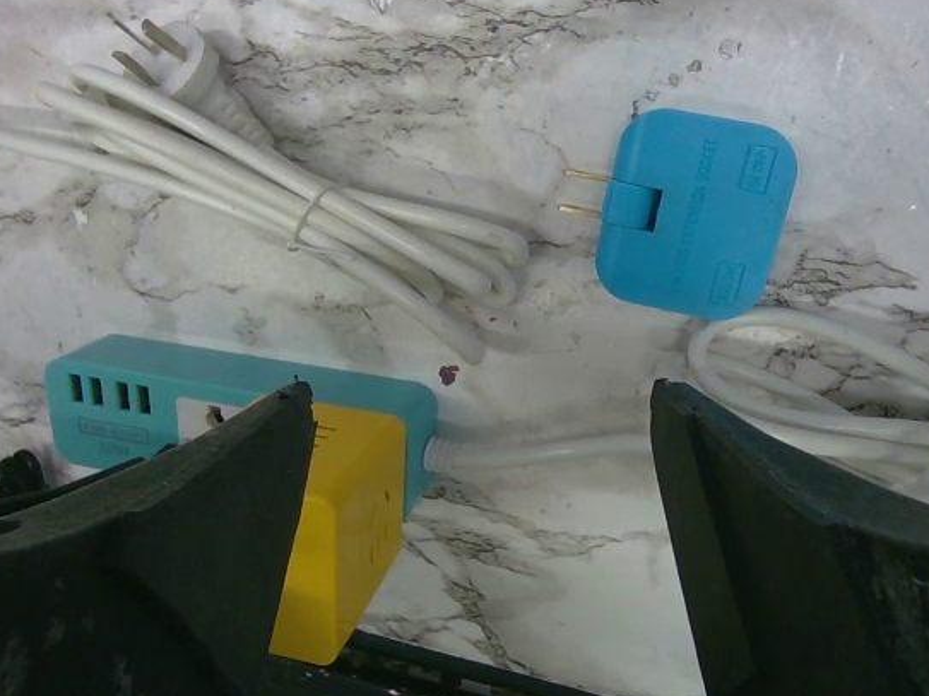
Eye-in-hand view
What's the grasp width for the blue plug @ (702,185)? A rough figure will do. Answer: Approx. 0.06 m
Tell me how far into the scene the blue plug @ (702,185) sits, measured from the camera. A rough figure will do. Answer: Approx. 0.21 m
